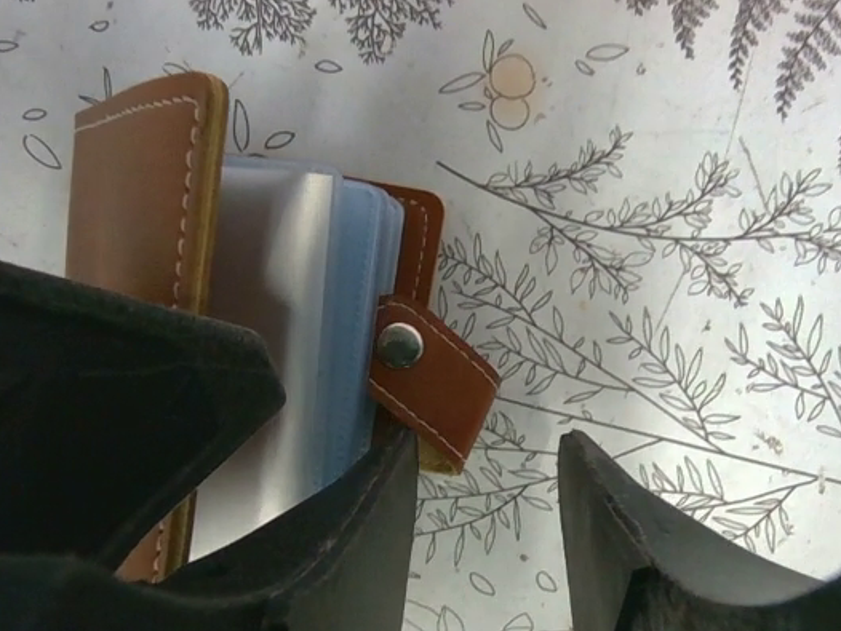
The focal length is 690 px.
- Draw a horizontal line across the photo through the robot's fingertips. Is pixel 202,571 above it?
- No.
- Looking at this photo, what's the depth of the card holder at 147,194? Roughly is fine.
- Approximately 10cm.
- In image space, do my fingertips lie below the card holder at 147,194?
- Yes.
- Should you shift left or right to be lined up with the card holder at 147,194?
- Confirmed: left.
